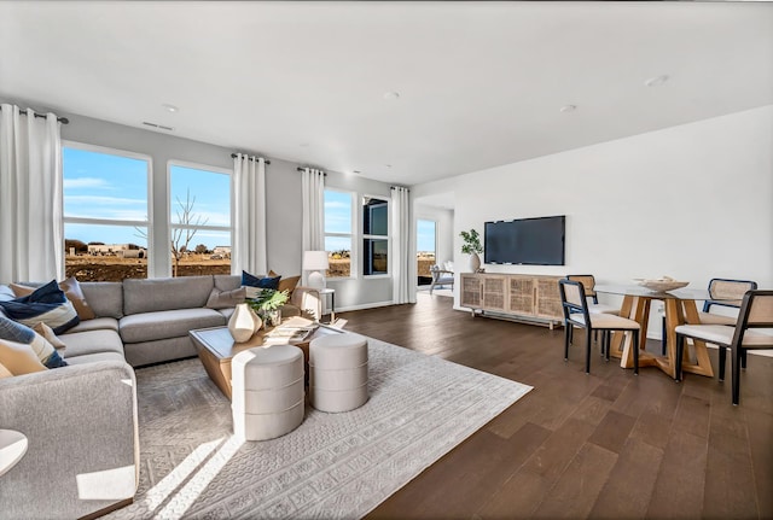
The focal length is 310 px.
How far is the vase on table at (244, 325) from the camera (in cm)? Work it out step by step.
Opposite edges: (231, 336), (255, 312)
Real size ~ 25.8 cm
Size in pixels = sqrt((255 - 231)**2 + (336 - 312)**2) = 34 px
Distance = focal length * real size / size in pixels = 310 * 25.8 / 34 = 235.2 cm
